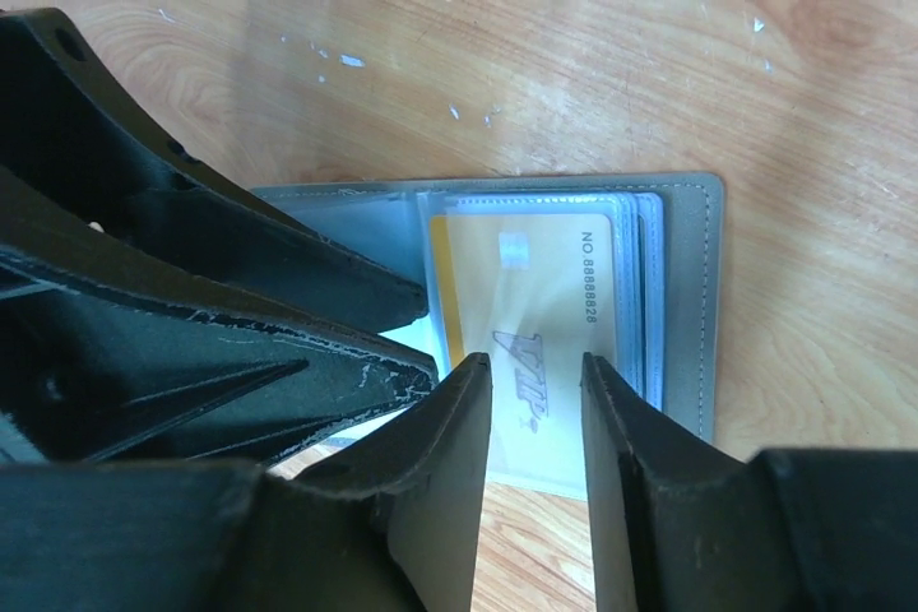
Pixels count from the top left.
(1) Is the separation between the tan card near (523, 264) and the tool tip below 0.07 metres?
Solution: Yes
